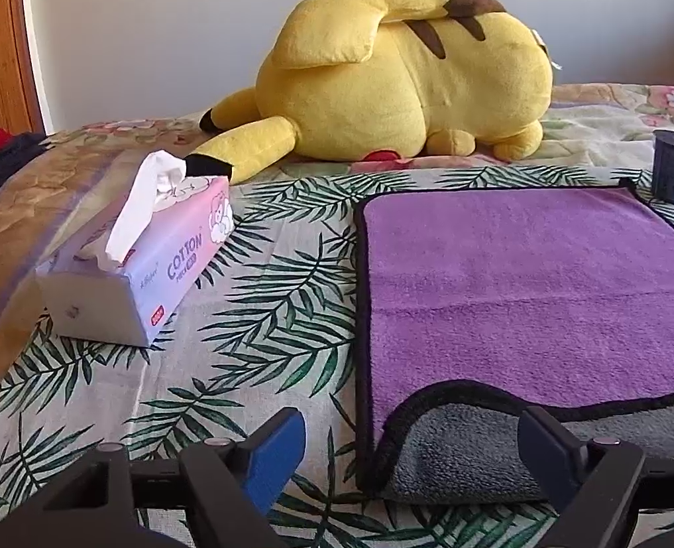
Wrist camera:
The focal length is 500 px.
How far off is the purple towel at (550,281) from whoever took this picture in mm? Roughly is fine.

308

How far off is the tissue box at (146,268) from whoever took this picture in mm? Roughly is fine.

284

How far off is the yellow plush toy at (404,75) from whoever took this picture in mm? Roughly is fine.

556

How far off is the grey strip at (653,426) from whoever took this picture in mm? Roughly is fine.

188

